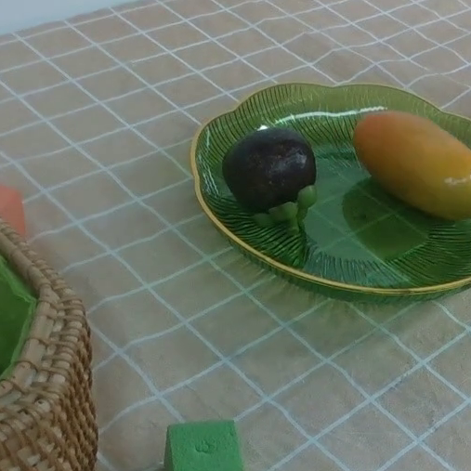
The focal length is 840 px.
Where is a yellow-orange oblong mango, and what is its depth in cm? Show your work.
Pixel: (423, 165)
Edges: (402, 201), (449, 133)
Apparent span = sqrt((449 - 402)**2 + (201 - 133)**2) = 83 px
Real span ~ 6.0 cm
Depth = focal length * real span / apparent span = 840 * 6.0 / 83 = 60.7 cm
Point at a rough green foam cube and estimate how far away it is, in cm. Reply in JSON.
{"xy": [204, 463], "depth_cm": 41.8}
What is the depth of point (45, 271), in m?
0.380
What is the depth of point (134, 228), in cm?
58.1
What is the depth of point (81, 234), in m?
0.569
